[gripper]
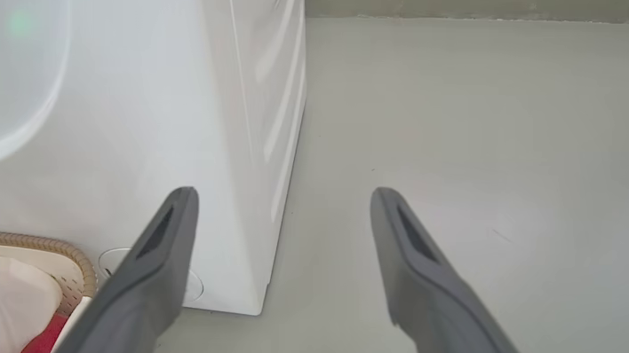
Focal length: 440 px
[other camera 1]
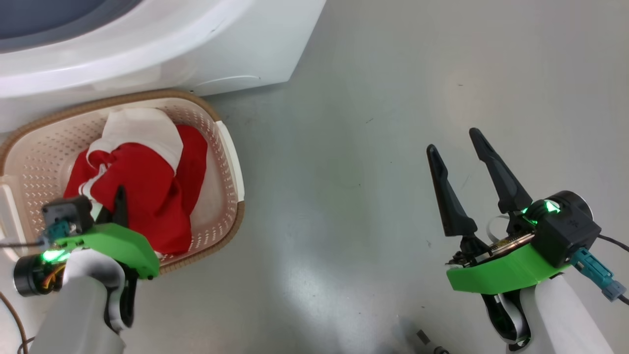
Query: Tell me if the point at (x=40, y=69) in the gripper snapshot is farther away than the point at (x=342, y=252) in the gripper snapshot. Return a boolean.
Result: False
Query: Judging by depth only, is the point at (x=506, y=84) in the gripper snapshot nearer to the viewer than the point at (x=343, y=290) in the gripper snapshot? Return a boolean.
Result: False
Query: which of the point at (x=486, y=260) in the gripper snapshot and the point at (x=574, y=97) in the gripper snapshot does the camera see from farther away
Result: The point at (x=574, y=97) in the gripper snapshot
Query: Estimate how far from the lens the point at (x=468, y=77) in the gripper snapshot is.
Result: About 76.4 cm
